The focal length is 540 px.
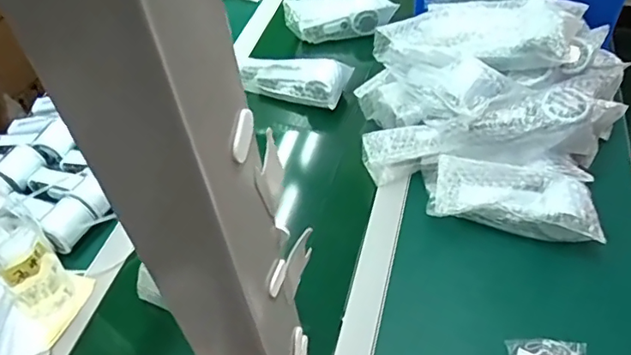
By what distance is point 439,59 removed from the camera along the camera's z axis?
2.446 ft

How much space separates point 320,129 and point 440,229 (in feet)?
1.055

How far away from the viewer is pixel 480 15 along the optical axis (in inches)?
29.95

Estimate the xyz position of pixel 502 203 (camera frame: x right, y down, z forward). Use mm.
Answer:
(232, 32, 666)

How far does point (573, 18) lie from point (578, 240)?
298 millimetres

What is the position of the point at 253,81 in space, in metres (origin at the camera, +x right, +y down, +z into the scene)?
(-0.105, -0.162, 0.912)

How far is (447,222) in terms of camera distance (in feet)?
2.280

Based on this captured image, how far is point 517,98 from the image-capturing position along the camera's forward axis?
67.9 centimetres

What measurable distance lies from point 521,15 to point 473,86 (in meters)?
0.134

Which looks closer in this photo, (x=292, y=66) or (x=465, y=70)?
(x=465, y=70)

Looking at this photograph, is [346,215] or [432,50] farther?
[346,215]

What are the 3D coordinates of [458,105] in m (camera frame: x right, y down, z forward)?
(0.183, -0.093, 0.689)

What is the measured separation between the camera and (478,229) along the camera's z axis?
0.694 meters

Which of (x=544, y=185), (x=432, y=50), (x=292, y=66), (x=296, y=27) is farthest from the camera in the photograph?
(x=296, y=27)

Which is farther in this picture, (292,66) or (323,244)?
(323,244)

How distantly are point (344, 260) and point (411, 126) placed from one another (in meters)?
0.394

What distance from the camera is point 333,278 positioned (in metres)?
1.082

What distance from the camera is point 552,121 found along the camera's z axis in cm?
66.5

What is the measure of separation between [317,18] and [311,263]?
470mm

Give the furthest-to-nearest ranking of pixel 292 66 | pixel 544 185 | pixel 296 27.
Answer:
pixel 296 27, pixel 292 66, pixel 544 185

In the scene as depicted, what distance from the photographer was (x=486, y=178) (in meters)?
0.674

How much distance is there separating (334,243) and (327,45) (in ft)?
1.265

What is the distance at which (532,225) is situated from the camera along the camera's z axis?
2.152 feet
